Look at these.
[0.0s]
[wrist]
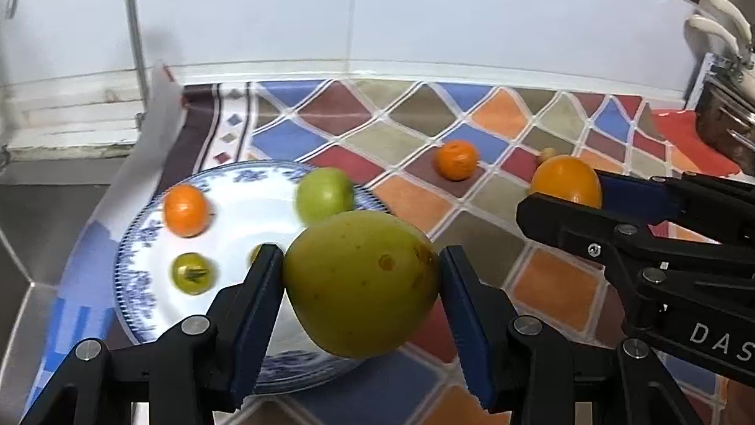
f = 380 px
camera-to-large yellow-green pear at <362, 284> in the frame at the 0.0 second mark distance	99 mm
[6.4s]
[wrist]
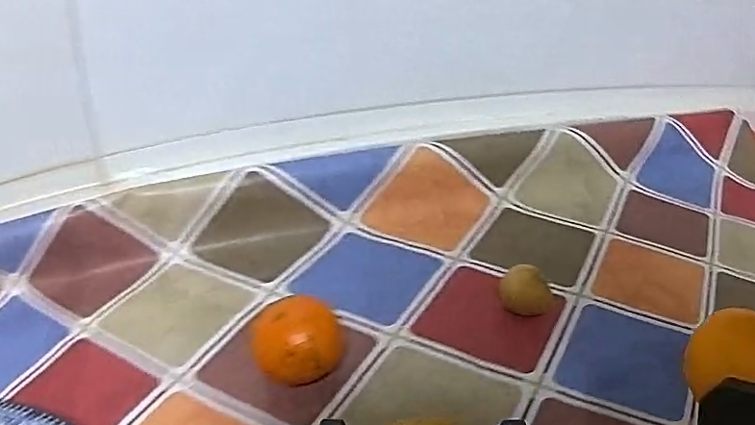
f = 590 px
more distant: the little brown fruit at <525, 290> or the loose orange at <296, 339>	The little brown fruit
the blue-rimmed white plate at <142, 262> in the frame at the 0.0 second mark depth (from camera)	240 mm
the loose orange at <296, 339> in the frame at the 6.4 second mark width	43 mm
